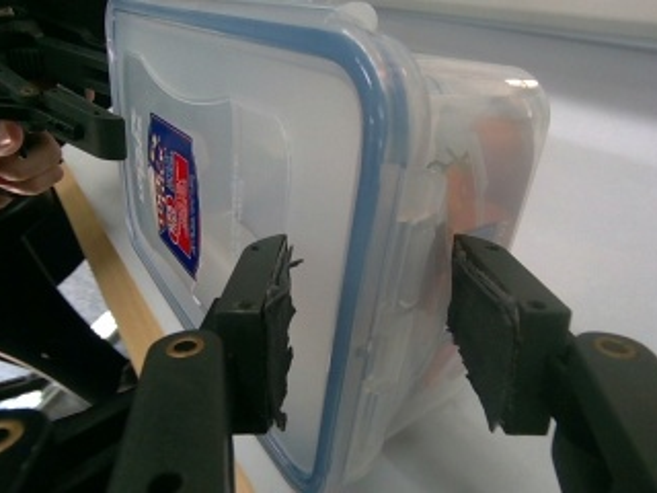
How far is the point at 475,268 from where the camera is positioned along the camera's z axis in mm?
89

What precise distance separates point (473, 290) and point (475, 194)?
0.104 ft

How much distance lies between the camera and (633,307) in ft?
0.52

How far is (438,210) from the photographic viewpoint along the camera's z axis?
0.10 m

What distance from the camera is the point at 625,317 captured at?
0.513 feet

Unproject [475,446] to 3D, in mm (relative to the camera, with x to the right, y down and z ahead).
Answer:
(52, 70, 156)

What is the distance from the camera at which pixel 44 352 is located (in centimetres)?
46.6

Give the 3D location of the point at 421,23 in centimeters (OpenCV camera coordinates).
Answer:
(6.5, -15.6, 31.0)

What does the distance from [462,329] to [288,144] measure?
0.209 feet

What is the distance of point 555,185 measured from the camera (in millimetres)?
197

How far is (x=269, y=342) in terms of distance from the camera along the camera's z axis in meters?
0.07

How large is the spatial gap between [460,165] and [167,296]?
207 mm

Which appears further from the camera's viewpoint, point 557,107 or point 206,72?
point 557,107

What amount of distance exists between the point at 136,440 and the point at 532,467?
13.9 centimetres

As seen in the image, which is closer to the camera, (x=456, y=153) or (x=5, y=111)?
(x=456, y=153)

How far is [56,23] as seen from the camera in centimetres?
26.0

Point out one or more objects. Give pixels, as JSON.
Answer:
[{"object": "container", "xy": [308, 206]}]

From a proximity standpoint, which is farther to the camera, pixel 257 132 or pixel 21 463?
pixel 257 132
